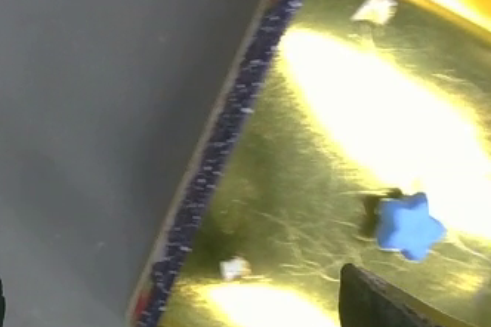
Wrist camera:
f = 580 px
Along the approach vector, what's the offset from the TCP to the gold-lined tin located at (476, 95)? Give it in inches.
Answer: Approx. 3.3in.
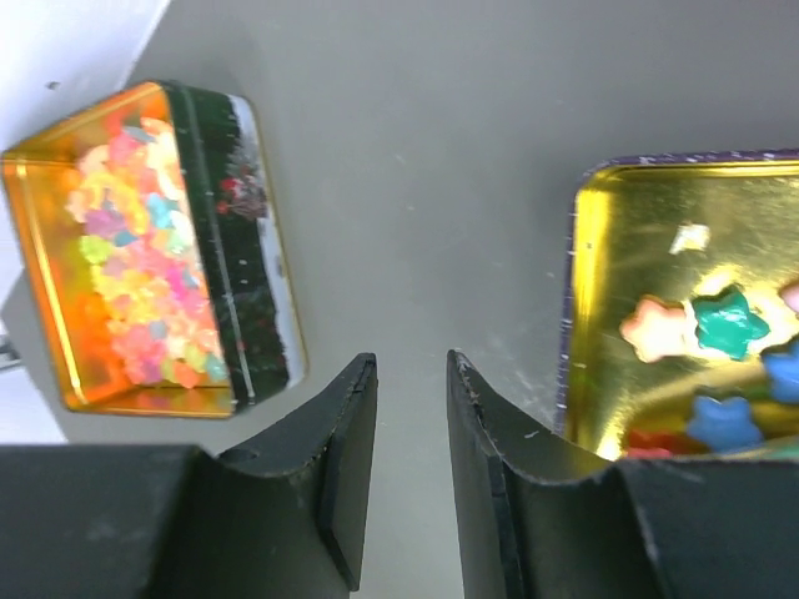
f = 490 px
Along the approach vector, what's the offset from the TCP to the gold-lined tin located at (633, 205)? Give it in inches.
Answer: Approx. 2.6in.
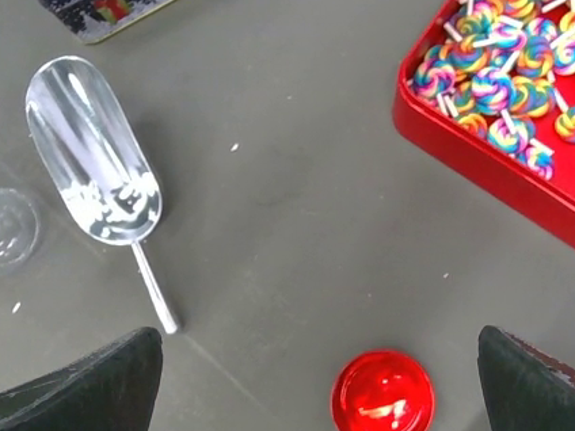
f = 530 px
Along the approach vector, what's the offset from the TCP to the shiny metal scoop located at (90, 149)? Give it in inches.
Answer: Approx. 7.2in.
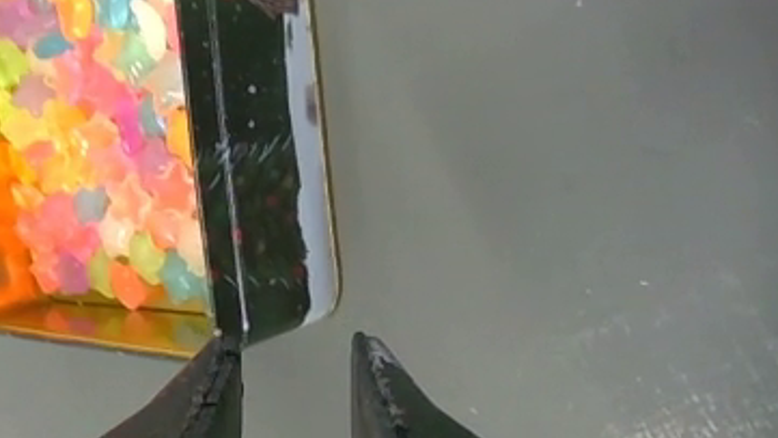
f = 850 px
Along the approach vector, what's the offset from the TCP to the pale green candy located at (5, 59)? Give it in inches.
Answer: Approx. 8.1in.
